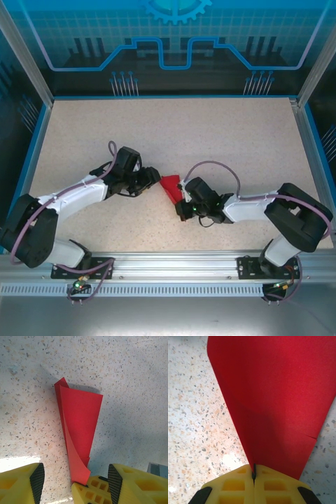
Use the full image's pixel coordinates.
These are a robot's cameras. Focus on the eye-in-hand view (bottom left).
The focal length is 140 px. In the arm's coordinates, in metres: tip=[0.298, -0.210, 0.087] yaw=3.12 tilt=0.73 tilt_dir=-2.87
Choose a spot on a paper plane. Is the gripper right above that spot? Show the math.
Paper plane: pixel (79, 419)
Spot straight below the gripper: (30, 435)
Offset right in the image ≈ 0.067 m
Offset up in the image ≈ 0.007 m
Image right, in the arm's axes = (cos(yaw), sin(yaw)) = (cos(3.12), sin(3.12)) = (-1.000, 0.022)
Image up, in the arm's axes = (-sin(yaw), cos(yaw)) = (-0.022, -1.000)
Move = offset right × image right + offset up × image up = 0.067 × (-1.000, 0.022) + 0.007 × (-0.022, -1.000) = (-0.067, -0.006) m
Target = tip + move = (0.298, -0.210) + (-0.067, -0.006) = (0.231, -0.216) m
Distance to move = √((-0.067)² + (-0.006)²) = 0.067 m
Lined up (within 0.02 m)? 0.067 ≥ 0.02, so no
